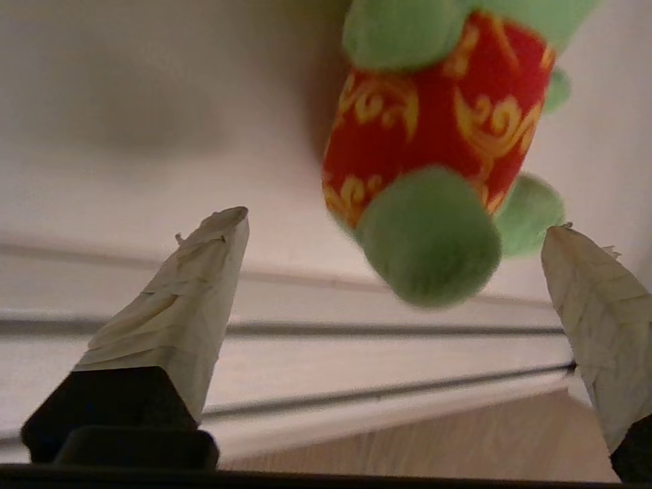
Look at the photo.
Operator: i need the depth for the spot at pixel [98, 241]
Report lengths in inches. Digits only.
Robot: 6.3
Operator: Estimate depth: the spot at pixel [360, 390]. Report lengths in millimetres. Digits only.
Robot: 277
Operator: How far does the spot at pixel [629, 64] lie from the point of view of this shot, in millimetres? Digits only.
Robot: 337
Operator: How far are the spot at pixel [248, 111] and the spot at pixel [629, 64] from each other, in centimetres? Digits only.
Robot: 33.0
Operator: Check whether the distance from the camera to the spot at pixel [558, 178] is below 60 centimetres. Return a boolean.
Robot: true
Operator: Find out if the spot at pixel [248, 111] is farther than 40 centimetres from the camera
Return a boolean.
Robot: false
